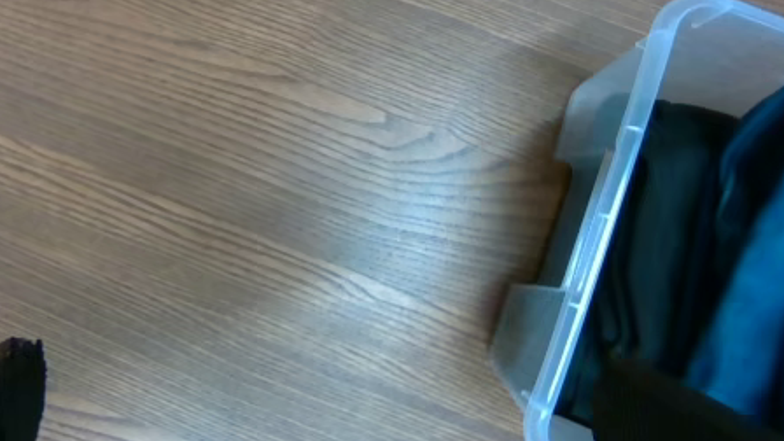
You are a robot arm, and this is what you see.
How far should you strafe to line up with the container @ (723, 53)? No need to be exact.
0.25m right
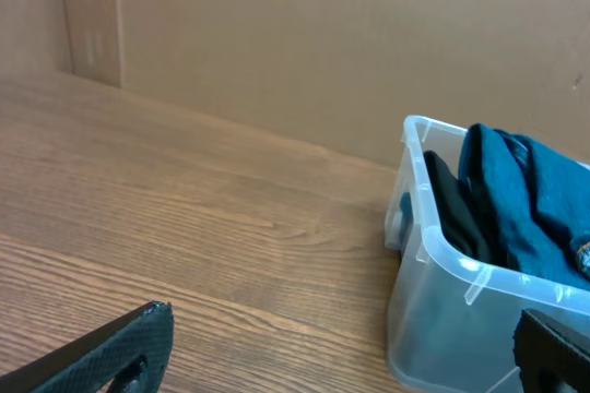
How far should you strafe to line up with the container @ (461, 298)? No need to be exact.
0.07m right
